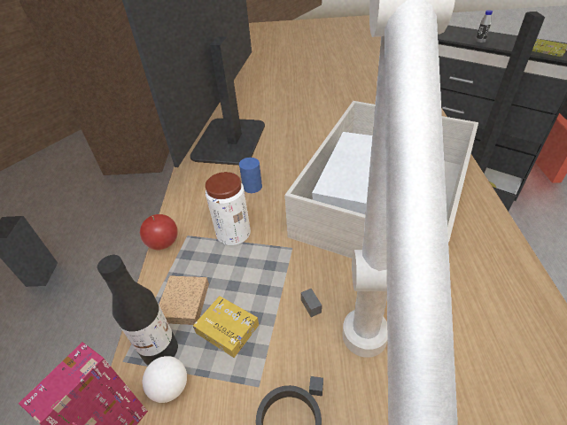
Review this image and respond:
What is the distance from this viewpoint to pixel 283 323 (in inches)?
26.22

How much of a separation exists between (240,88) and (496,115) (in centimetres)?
109.8

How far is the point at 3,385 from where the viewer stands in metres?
1.574

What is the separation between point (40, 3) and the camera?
1.853 metres

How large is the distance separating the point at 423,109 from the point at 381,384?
454 mm

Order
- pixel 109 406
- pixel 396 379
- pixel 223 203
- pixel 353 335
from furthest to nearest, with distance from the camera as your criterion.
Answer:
pixel 223 203 > pixel 353 335 > pixel 109 406 > pixel 396 379

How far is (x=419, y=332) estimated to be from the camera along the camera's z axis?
24.5 cm

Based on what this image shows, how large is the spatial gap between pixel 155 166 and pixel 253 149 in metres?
1.690

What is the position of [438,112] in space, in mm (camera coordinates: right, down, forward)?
(118, -76, 290)

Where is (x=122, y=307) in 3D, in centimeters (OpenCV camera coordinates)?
(-21.7, 12.9, 51.5)

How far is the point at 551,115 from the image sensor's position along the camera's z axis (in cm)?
167.1

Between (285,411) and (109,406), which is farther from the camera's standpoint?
(285,411)

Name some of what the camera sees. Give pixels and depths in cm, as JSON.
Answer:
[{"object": "monitor", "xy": [196, 74], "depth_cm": 82.9}, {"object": "ball", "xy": [164, 379], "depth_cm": 54.5}, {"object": "box", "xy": [183, 299], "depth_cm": 68.5}]

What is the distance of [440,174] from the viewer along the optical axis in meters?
0.276

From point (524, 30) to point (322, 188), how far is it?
121.8cm

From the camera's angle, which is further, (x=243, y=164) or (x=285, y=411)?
(x=243, y=164)

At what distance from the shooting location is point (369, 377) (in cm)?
59.1

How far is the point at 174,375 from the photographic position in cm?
55.3
